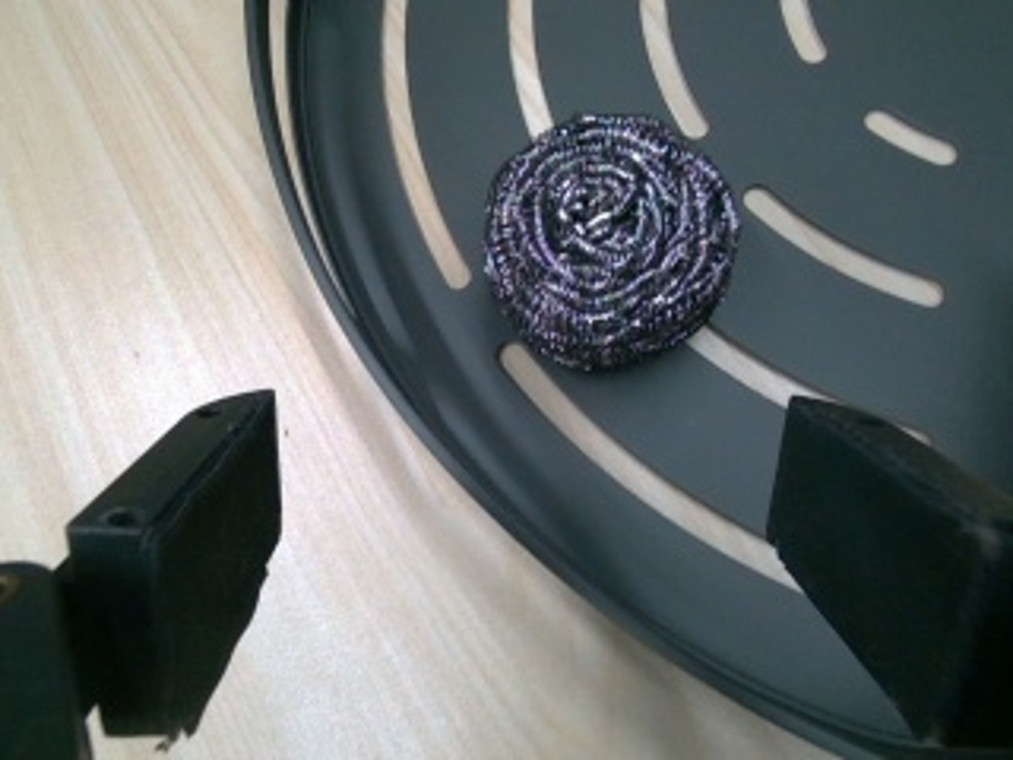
Q: would the silver-grey steel scourer be more than 0.031m across
(A) No (B) Yes
A: B
